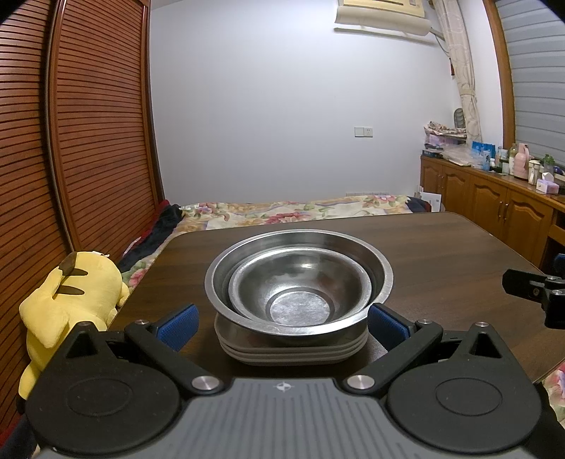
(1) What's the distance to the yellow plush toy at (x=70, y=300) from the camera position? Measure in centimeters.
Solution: I'd estimate 50.0 centimeters.
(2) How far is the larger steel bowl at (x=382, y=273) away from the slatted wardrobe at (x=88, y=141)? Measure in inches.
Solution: My estimate is 41.3 inches.
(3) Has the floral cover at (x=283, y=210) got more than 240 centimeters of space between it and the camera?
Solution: no
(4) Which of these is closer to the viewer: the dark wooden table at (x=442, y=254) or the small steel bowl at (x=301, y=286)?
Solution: Closer: the small steel bowl
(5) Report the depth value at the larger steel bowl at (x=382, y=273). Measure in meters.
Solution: About 0.225 meters from the camera.
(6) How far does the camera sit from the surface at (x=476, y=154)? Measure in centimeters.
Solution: About 154.0 centimeters from the camera.
